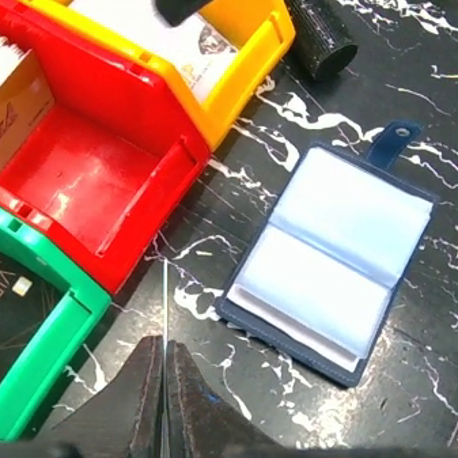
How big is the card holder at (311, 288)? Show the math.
True size ≈ 17.4 cm
Edge pixels: (283, 350), (408, 124)
Apparent size = √((408 − 283)² + (350 − 124)²) = 258 px
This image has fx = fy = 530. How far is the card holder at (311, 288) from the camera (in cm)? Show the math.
Depth = focal length × true size / apparent size = 530 × 17.4 / 258 = 35.7 cm
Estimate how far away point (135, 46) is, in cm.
32.4
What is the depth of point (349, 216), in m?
0.37
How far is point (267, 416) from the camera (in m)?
0.34
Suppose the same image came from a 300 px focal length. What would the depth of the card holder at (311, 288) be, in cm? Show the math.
Depth = focal length × true size / apparent size = 300 × 17.4 / 258 = 20.2 cm
